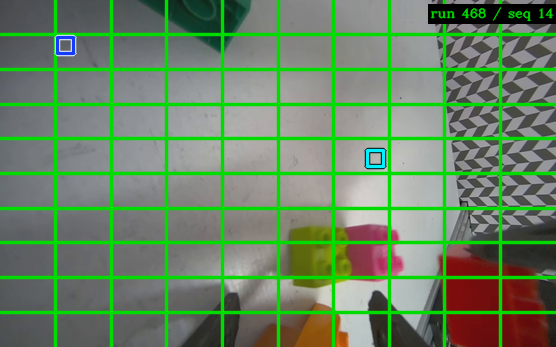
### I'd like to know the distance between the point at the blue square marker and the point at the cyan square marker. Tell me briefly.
Just about 8.4 inches.

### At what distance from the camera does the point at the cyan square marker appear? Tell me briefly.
Around 8.1 inches.

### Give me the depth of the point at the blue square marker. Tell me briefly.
2.5 inches.

